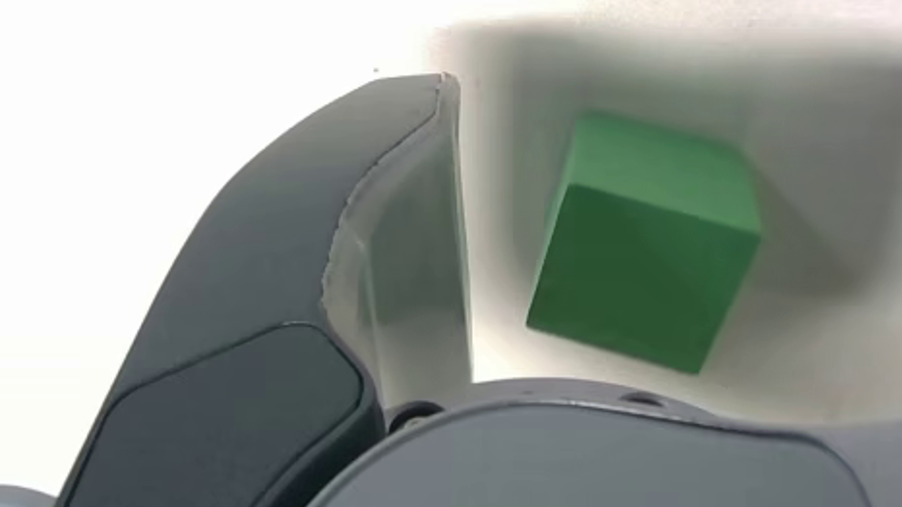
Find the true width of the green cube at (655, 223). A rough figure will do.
approx. 0.04 m
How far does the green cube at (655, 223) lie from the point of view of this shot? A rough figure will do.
approx. 0.16 m
